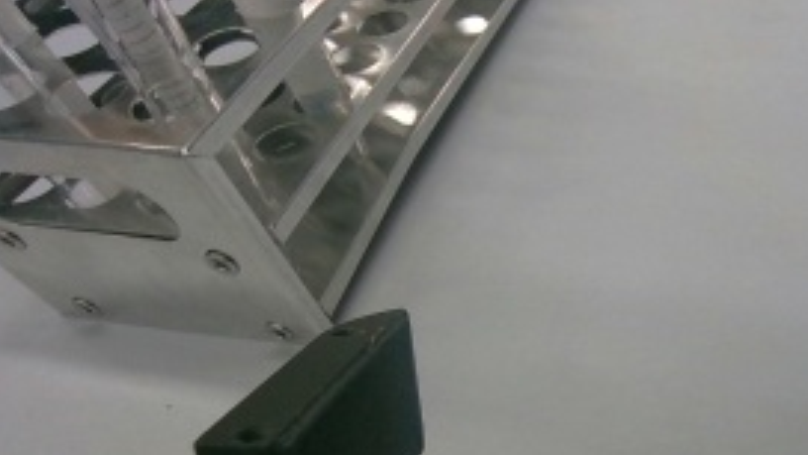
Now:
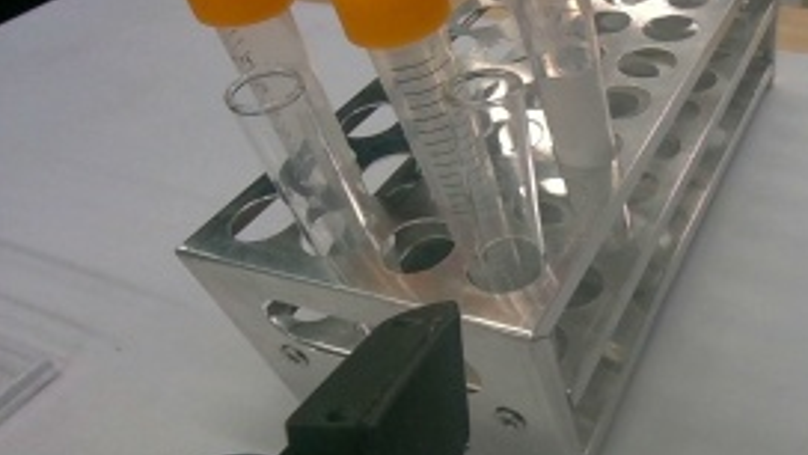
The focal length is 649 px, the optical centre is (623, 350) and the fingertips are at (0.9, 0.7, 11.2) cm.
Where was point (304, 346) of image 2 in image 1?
[16, 225]
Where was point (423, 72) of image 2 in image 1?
out of view
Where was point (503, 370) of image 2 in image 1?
[184, 201]
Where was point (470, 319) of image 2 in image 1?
[129, 145]
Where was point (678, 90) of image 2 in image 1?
out of view
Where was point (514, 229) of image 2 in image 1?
[186, 72]
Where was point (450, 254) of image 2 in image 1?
[119, 96]
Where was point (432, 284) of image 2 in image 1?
[102, 122]
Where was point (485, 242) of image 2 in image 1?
[153, 84]
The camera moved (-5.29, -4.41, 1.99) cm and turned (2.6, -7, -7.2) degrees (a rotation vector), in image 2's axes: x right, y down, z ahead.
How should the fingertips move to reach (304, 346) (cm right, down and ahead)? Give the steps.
Same point in image 1: (16, 225)
Lens distortion: small
Without the rotation = (16, 225) rotated by (-2.6, 7, 7.2) degrees = (170, 203)
Parallax in y = 203 - 346 = -143 px
Pixels from centre = 203 - 350 = -147 px
Depth = (focal length * move down - pixels from centre * move ahead) / parallax = (649 * (-4.41) - (-147) * 1.99) / (-143) = (-2862.09 - (-292.53)) / (-143) = -2569.56 / (-143) = 18.0 cm
Right of the camera = (x - centre x) * depth / focal length = (304 - 623) * 18.0 / 649 = -8.8 cm
Down from the camera = (y - centre y) * depth / focal length = (346 - 350) * 18.0 / 649 = -0.1 cm
From the fingertips = (right, down, depth) - fingertips = (-8.8, -0.1, 18.0) - (0.9, 0.7, 11.2) = (-9.7, -0.8, 6.8) cm
Between the fingers? no
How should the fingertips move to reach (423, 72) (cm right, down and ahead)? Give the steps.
Same point in image 1: out of view, so can't triangulate
Depth ≈ 12.8 cm
Right of the camera = (x - centre x) * depth / focal length = (423 - 623) * 12.8 / 649 = -3.9 cm
Down from the camera = (y - centre y) * depth / focal length = (72 - 350) * 12.8 / 649 = -5.5 cm
From the fingertips = (right, down, depth) - fingertips = (-3.9, -5.5, 12.8) - (0.9, 0.7, 11.2) = (-4.8, -6.2, 1.6) cm
Between the fingers? no
